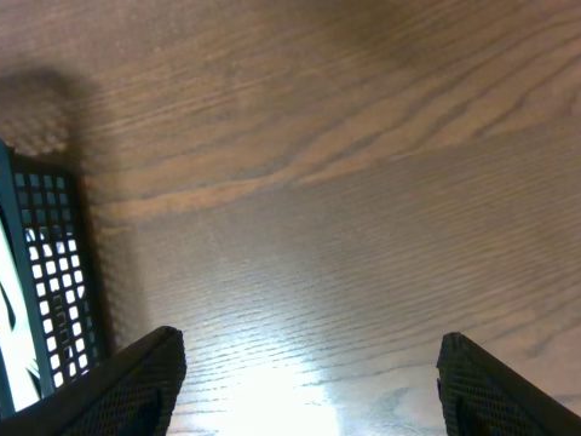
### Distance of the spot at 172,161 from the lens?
approx. 32.2 cm

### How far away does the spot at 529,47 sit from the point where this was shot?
approx. 28.9 cm

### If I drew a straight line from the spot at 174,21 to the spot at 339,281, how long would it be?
approx. 24.6 cm

